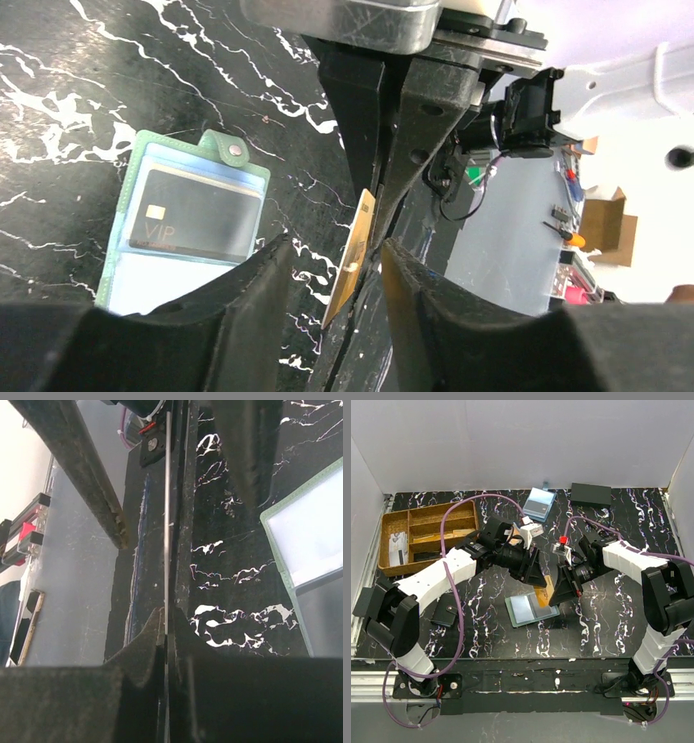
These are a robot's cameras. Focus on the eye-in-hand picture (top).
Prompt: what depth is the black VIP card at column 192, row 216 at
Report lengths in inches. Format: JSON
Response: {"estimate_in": 10.0}

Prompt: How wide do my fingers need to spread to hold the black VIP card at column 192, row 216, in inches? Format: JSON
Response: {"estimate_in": 2.1}

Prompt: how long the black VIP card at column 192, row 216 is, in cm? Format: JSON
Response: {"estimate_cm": 8.4}

